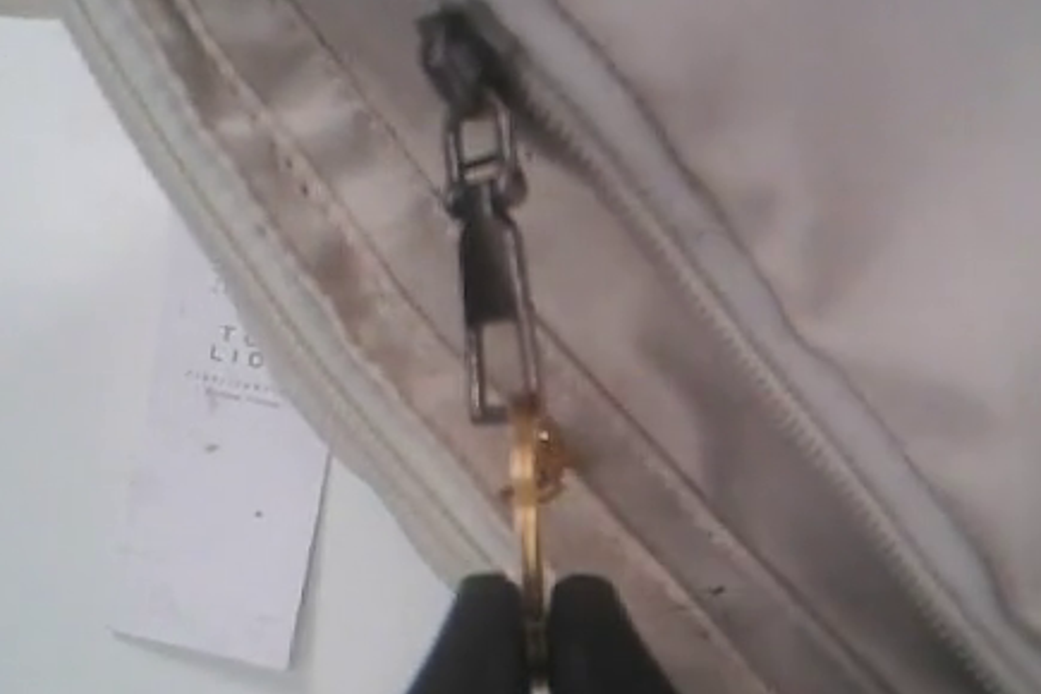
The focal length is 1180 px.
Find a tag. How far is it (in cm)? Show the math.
Pixel: (226, 486)
Endpoints: (144, 435), (324, 467)
Size in the image = √((324 - 144)² + (467 - 435)²) = 183 px
Physical size ≈ 4.6 cm
Depth = focal length × physical size / size in the image = 1180 × 4.6 / 183 = 29.7 cm
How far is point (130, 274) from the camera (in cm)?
29.4
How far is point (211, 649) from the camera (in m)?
0.296
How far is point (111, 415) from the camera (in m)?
0.297
